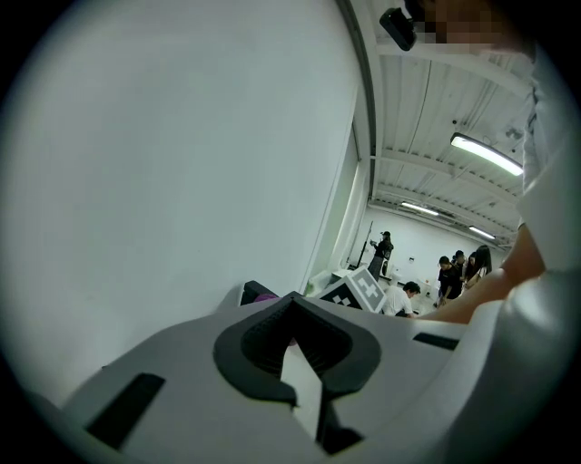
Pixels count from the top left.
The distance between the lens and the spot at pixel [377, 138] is 197.3 centimeters.
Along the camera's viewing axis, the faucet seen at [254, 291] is 33.3 centimeters out.
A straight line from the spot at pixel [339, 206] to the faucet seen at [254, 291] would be 206.0 centimeters long.
